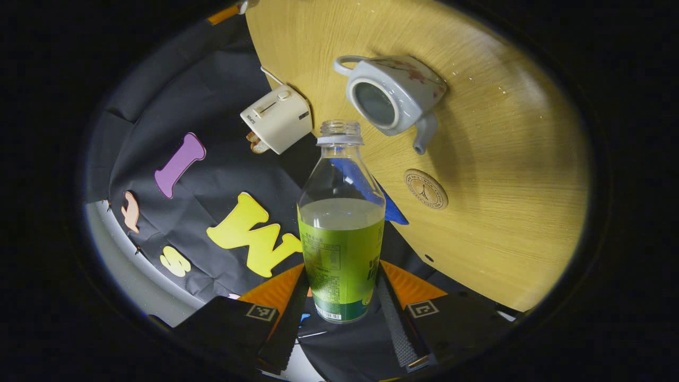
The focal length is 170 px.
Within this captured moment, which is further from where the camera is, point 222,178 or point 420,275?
point 420,275

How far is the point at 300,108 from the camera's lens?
33.4 cm

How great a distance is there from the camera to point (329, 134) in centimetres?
9.2

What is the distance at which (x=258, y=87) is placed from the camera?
45.2cm

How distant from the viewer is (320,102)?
1.236ft

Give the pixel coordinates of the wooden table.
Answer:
(504, 175)

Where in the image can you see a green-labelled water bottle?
[341,233]

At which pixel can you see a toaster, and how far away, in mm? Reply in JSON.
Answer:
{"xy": [276, 118], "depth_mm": 320}

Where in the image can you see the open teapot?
(392, 95)

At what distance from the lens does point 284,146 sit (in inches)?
18.01

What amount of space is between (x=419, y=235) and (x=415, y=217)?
4.78 inches

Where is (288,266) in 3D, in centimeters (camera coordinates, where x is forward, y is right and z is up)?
(58.3, -20.0, -32.6)

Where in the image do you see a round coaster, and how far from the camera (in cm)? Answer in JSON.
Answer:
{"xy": [425, 189], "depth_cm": 32.4}

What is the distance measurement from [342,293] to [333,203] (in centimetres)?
7.5

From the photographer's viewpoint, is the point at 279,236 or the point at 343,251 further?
the point at 279,236

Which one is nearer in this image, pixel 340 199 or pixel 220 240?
pixel 340 199

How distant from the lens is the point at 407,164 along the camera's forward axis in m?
0.317

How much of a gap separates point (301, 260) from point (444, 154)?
60.7cm

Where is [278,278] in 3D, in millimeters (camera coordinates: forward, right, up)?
(103, -44, -71)

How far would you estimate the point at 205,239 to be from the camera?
1.652ft

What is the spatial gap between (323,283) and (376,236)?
0.052 m

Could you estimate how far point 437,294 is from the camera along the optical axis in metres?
0.071
